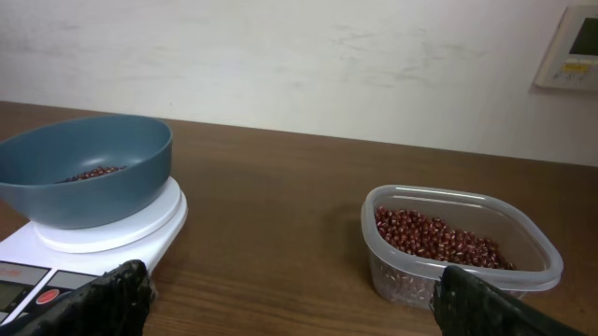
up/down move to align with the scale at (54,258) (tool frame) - 0.122 m down
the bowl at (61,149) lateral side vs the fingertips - left
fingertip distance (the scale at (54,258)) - 0.295 m
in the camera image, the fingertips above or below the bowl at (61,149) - below
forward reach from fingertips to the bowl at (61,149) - 0.260 m
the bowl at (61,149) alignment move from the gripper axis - 0.282 m left, 0.058 m down
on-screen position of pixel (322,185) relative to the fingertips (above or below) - above
